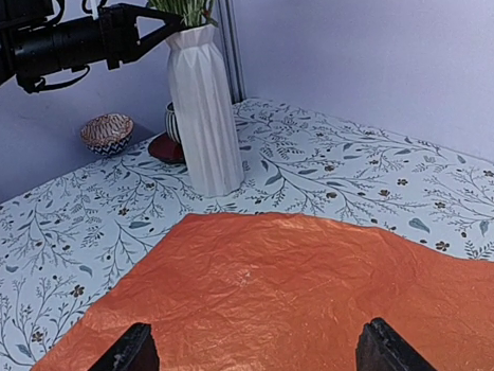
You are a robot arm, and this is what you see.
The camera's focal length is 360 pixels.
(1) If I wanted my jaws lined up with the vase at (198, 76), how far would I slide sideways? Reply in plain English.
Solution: Measured sideways from the fingers, the position of the vase at (198, 76) is 6.9 cm to the left.
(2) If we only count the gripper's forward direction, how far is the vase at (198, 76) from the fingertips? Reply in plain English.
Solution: The forward offset of the vase at (198, 76) from the gripper's fingertips along the gripper's axis is 39.0 cm.
